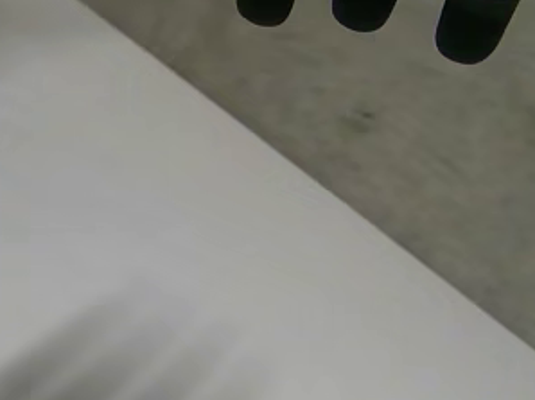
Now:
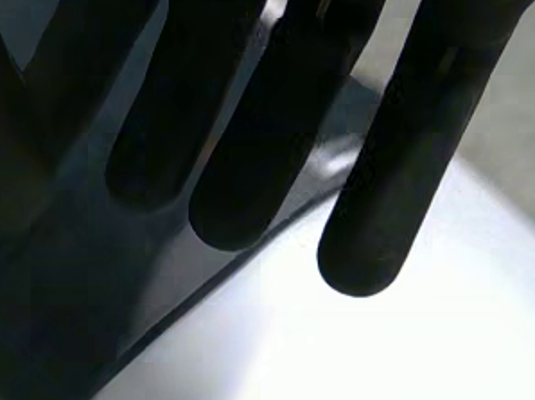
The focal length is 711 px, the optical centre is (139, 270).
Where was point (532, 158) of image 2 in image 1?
[455, 240]
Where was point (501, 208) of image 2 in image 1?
[430, 289]
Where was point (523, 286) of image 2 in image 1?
[444, 365]
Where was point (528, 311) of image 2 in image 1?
[447, 389]
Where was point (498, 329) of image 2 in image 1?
out of view
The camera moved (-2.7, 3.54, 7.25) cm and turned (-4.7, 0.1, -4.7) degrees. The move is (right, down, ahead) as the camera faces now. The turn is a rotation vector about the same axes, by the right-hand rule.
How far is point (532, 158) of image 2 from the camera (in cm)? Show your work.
In image 1: (455, 240)
Lens distortion: small
With the camera's turn undone = (455, 240) rotated by (4.7, -0.1, 4.7) degrees = (459, 208)
Shift in x = 459 − 532 = -73 px
Pixels from centre = 459 − 139 = 320 px
Depth = (focal length × move right − pixels from centre × move ahead) ÷ shift = (711 × (-2.7) − 320 × 7.25) ÷ (-73) = (-1919.7 − 2320) ÷ (-73) = -4239.7 ÷ (-73) = 58.1 cm
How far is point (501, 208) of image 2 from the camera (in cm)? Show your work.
In image 1: (430, 289)
Lens distortion: small
With the camera's turn undone = (430, 289) rotated by (4.7, -0.1, 4.7) degrees = (428, 254)
Shift in x = 428 − 501 = -73 px
Pixels from centre = 428 − 139 = 289 px
Depth = (focal length × move right − pixels from centre × move ahead) ÷ shift = (711 × (-2.7) − 289 × 7.25) ÷ (-73) = (-1919.7 − 2095.25) ÷ (-73) = -4014.95 ÷ (-73) = 55.0 cm
